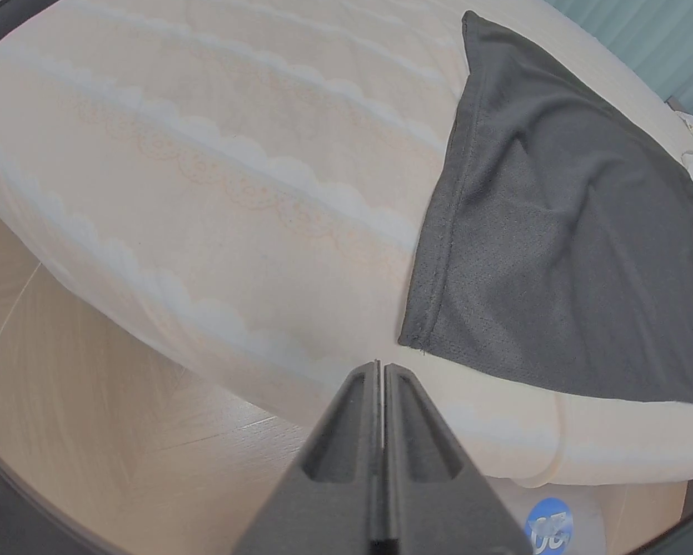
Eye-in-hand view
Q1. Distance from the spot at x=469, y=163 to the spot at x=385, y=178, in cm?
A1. approx 6.2 centimetres

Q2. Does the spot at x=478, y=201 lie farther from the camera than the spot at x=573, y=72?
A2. Nope.

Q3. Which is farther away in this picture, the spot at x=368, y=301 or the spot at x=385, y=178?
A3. the spot at x=385, y=178

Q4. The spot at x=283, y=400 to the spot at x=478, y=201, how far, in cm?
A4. They're about 15.0 centimetres apart.

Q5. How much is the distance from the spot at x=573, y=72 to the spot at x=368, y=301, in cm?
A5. Looks like 55.9 centimetres.

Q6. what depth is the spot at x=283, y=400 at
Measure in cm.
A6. About 13.3 centimetres.

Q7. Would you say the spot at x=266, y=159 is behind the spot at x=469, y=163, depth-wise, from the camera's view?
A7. Nope.

